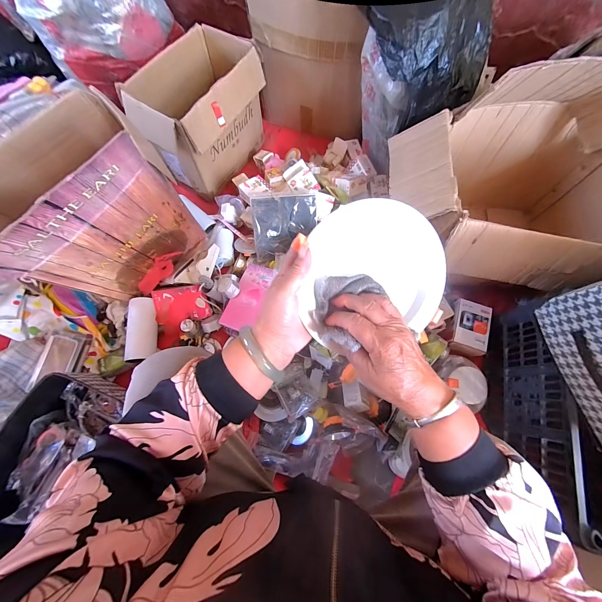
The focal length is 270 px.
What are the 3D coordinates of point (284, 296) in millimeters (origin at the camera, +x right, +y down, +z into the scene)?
(-17, -5, 274)

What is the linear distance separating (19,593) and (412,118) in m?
0.961

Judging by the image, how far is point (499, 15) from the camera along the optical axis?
2.813ft

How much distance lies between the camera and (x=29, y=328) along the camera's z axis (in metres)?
0.799

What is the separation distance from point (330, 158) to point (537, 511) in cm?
103.2

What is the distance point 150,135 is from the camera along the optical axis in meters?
0.756

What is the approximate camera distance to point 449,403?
26.8 cm

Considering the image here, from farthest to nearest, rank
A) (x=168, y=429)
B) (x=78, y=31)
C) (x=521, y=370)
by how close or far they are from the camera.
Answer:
(x=78, y=31) → (x=521, y=370) → (x=168, y=429)

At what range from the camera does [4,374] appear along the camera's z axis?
0.790m

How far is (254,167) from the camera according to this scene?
3.471 feet

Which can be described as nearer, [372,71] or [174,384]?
[174,384]

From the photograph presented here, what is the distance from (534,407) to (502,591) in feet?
1.801

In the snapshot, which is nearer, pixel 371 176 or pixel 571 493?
pixel 571 493

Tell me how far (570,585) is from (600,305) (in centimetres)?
41.6

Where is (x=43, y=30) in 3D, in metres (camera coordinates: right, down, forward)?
(-0.796, -0.834, 0.826)

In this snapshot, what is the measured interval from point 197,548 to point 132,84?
107.5 centimetres

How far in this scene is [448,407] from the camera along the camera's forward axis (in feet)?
0.872

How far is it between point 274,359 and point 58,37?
120.6 centimetres

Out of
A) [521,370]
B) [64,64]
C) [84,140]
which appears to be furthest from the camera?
[64,64]

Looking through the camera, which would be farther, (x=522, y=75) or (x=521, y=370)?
(x=521, y=370)

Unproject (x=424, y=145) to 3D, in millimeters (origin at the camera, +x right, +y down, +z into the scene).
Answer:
(311, -391, 673)

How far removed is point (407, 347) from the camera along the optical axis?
0.268m

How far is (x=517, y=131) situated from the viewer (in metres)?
0.771
